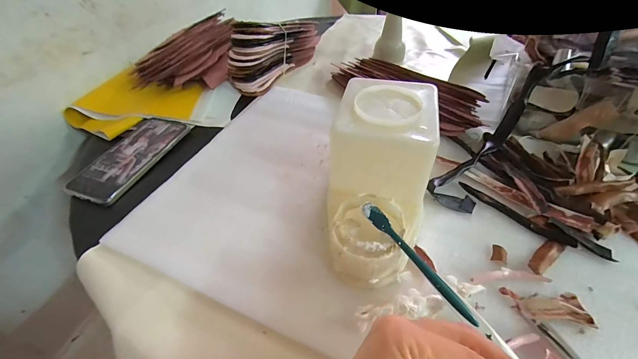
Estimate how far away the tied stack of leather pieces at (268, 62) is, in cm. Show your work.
Edge pixels: (227, 54), (314, 54)
True size parallel to the image plane ≈ 17.4 cm
Size in the image = 314 − 227 = 87 px
Focal length ≈ 290 px
Distance from the camera = focal length × true size ÷ size in the image = 290 × 17.4 ÷ 87 = 58.0 cm
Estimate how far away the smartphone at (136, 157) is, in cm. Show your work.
Edge pixels: (83, 199), (173, 121)
True size parallel to the image plane ≈ 17.0 cm
Size in the image = √((173 − 83)² + (199 − 121)²) = 119 px
Distance from the camera = focal length × true size ÷ size in the image = 290 × 17.0 ÷ 119 = 41.4 cm
